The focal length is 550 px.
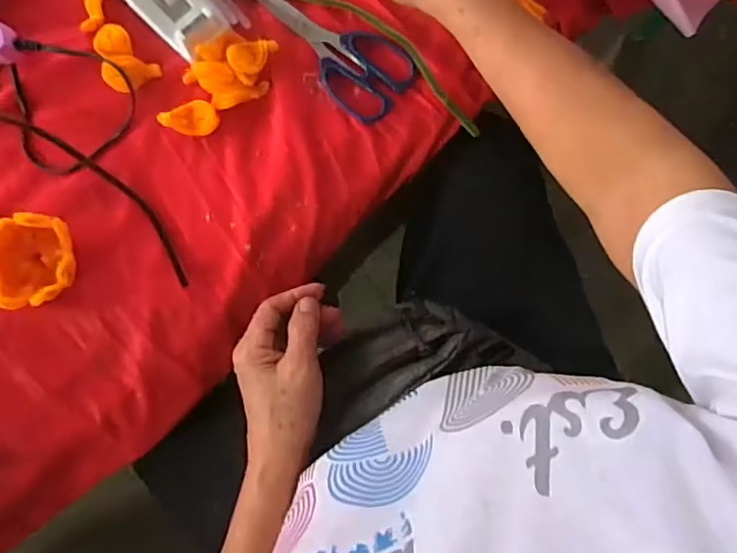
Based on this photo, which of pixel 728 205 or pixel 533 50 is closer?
pixel 728 205

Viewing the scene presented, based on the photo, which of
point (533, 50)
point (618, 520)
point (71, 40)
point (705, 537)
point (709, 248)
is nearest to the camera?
point (705, 537)

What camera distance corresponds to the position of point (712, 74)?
3.921ft

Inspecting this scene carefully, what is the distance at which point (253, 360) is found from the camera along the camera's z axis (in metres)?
0.40

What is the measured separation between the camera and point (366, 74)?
0.47 meters

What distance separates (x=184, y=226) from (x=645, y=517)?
0.39m

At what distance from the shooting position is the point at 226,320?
19.20 inches

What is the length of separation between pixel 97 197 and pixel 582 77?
398mm

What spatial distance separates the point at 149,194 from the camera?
475 millimetres

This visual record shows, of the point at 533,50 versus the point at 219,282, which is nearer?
the point at 533,50

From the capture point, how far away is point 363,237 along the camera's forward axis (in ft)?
3.14

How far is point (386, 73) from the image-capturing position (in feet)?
1.54

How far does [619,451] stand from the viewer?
263mm

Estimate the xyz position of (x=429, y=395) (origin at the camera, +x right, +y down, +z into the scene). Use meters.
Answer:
(0.042, 0.078, 0.381)

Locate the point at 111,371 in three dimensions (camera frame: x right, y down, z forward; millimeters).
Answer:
(-214, 76, 484)

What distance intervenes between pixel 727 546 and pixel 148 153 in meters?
0.46

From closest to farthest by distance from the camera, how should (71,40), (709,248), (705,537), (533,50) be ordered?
(705,537) → (709,248) → (533,50) → (71,40)

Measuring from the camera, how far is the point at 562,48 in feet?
1.14

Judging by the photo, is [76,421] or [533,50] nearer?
[533,50]

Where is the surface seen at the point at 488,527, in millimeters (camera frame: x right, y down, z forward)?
(56, 114, 265)

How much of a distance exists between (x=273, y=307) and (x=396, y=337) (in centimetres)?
9.8

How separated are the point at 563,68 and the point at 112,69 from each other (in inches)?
14.55

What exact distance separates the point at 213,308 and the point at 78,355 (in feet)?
0.38
